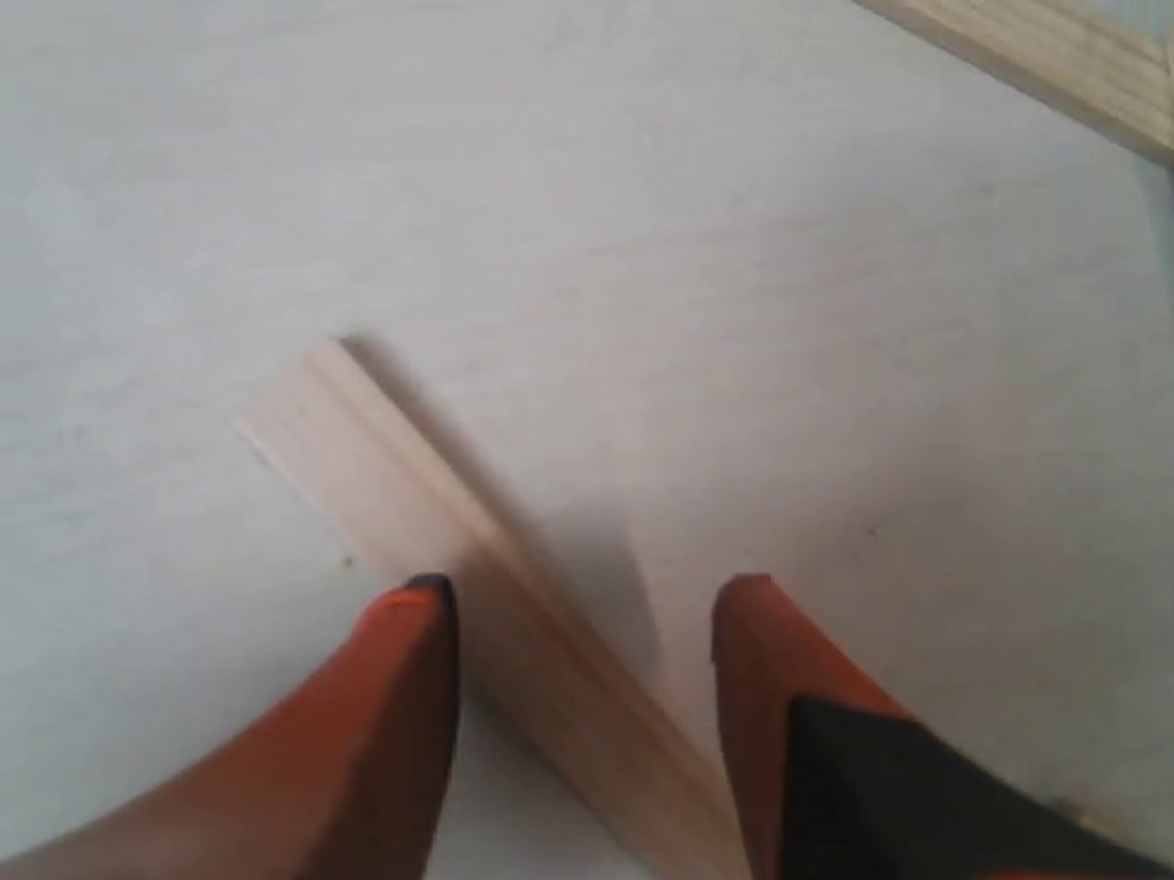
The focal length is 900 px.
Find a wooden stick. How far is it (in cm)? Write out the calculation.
Pixel: (323, 426)
Edge pixels: (469, 668), (559, 586)
Apparent size = √((559 − 469)² + (668 − 586)²) = 122 px
Actual size ≈ 1.7 cm
Distance = focal length × actual size ÷ apparent size = 900 × 1.7 ÷ 122 = 12.5 cm
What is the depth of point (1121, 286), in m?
0.179
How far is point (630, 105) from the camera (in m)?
0.151
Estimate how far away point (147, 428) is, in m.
0.126
